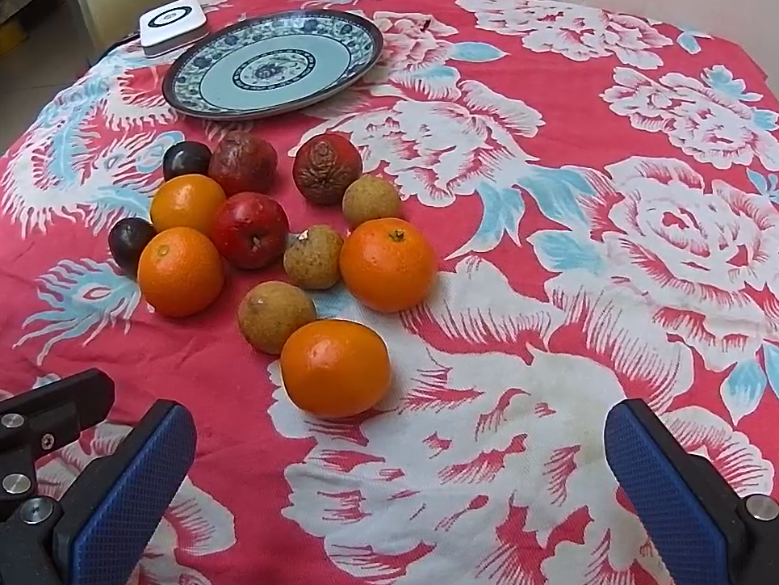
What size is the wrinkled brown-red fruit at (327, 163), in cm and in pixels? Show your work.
Real size ≈ 3.1 cm
Opposite edges: (304, 195), (347, 138)
Apparent size = √((347 − 304)² + (195 − 138)²) = 71 px
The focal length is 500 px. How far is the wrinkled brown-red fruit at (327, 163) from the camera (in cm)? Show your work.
Depth = focal length × real size / apparent size = 500 × 3.1 / 71 = 21.8 cm
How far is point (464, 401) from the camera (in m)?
0.159
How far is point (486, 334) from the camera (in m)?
0.176
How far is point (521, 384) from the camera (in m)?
0.162
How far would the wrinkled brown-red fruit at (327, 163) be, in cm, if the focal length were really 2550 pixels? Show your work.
Depth = focal length × real size / apparent size = 2550 × 3.1 / 71 = 111.3 cm
